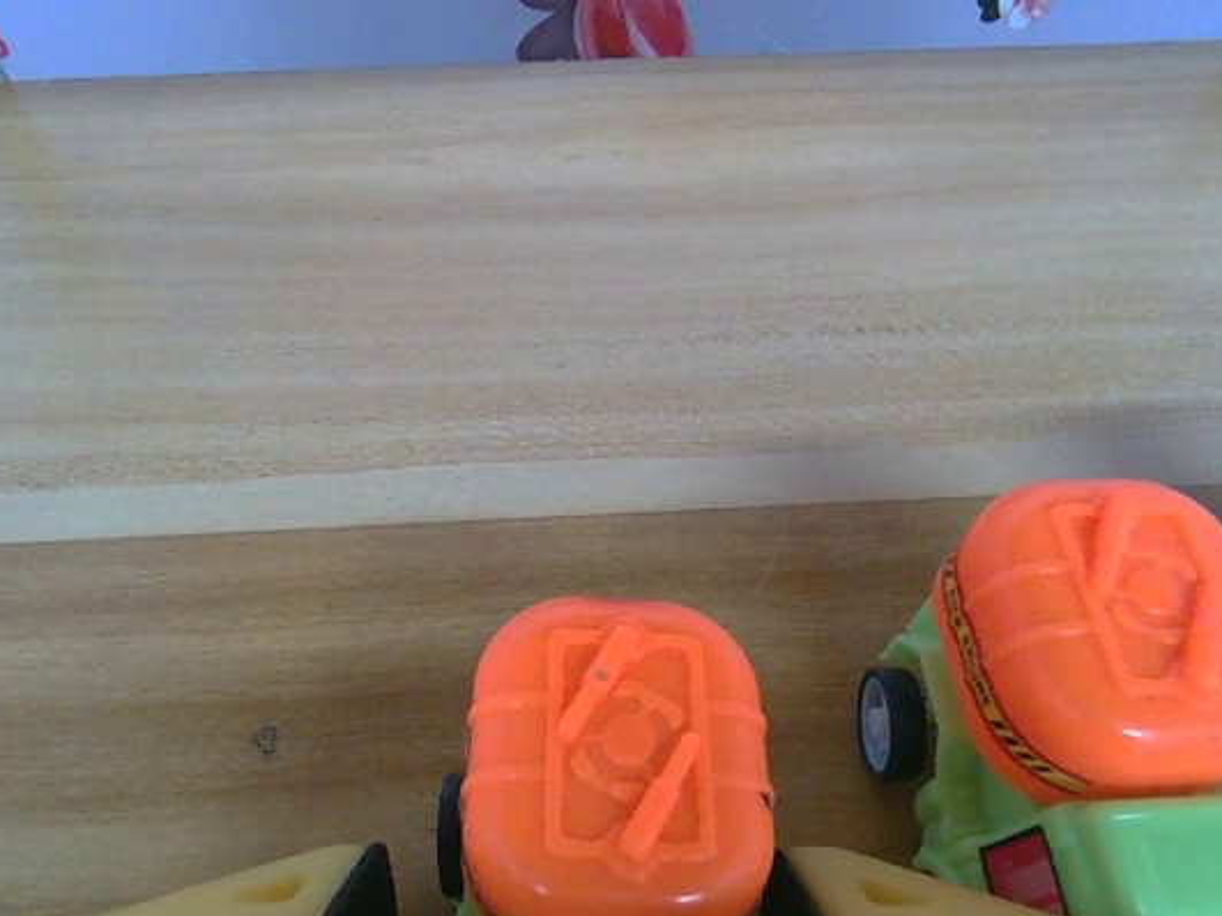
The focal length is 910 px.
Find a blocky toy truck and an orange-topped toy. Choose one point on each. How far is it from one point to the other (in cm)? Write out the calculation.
Blocky toy truck: at (1094, 657), depth ≈ 7.6 cm
Orange-topped toy: at (620, 827), depth ≈ 6.9 cm
Gap in the image plane ≈ 4.2 cm
Depth gap = 7.6 - 6.9 = 0.7 cm
Distance = sqrt(gap in the image plane^2 + depth gap^2) = sqrt(4.2^2 + 0.7^2) = 4.3 cm
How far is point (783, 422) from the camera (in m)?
0.14
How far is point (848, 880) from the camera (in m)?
0.08
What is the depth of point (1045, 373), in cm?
14.2
